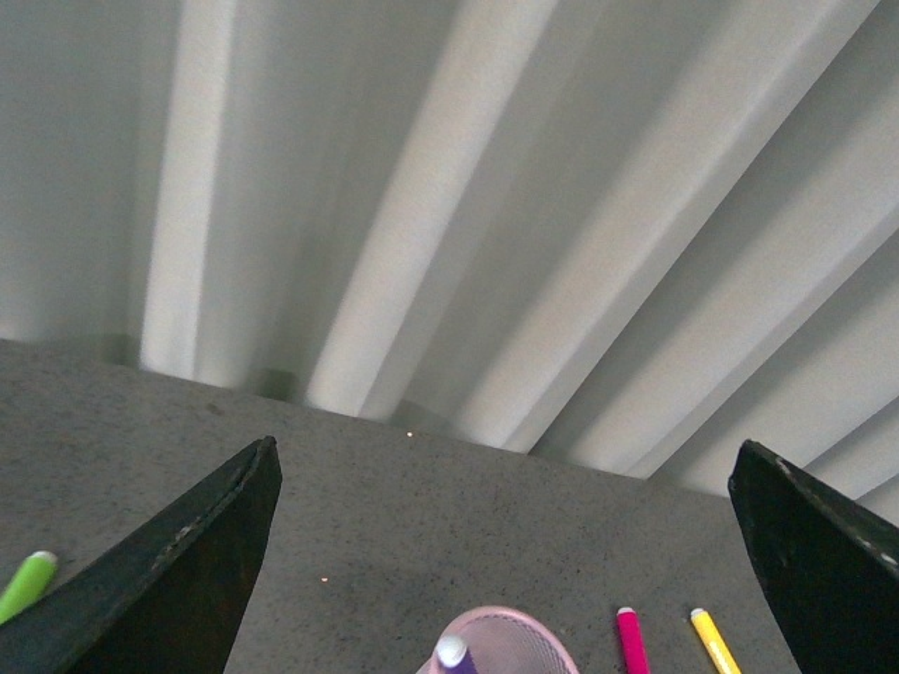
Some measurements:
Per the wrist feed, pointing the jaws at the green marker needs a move down.
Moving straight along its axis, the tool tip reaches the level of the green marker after 12.9 cm.
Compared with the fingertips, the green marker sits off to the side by 24.0 cm to the left.
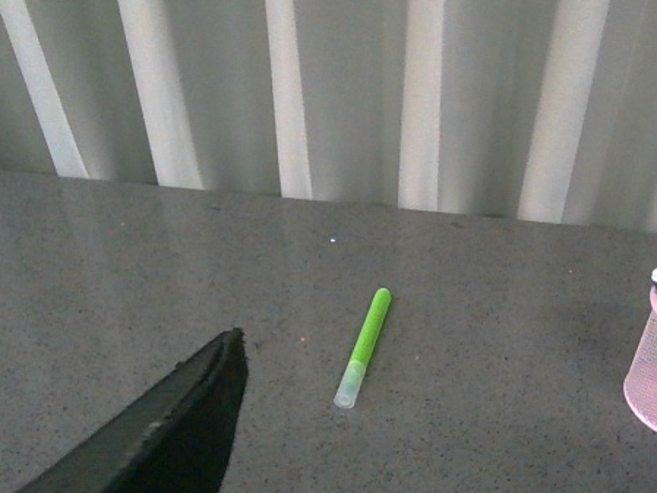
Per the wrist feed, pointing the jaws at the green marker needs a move down.
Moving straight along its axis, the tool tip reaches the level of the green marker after 25.1 cm.
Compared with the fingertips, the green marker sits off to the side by 5.1 cm to the left.
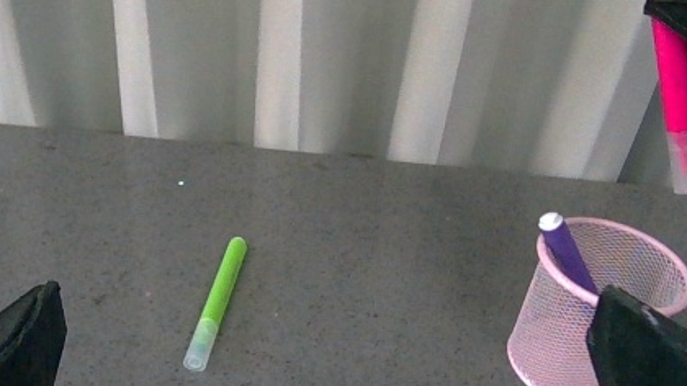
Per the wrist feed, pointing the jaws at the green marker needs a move down.
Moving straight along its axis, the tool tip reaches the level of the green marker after 25.4 cm.
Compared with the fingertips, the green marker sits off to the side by 4.9 cm to the left.
